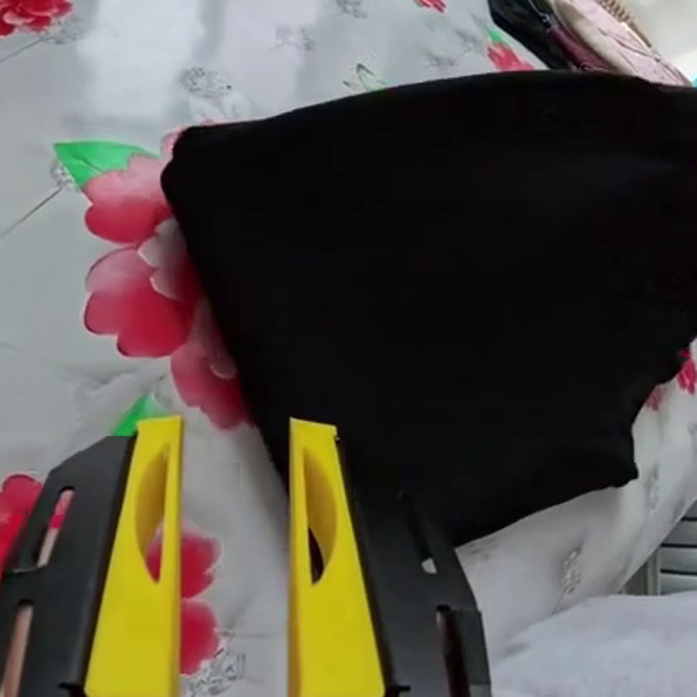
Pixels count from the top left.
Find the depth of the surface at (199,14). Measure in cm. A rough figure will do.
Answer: 32
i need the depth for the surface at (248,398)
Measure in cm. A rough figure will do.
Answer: 24
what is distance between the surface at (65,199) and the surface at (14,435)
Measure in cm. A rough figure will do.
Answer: 13
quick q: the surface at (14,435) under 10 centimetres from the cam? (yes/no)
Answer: no
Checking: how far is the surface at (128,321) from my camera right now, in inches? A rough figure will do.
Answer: 9
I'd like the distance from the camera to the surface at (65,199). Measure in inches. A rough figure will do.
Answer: 9
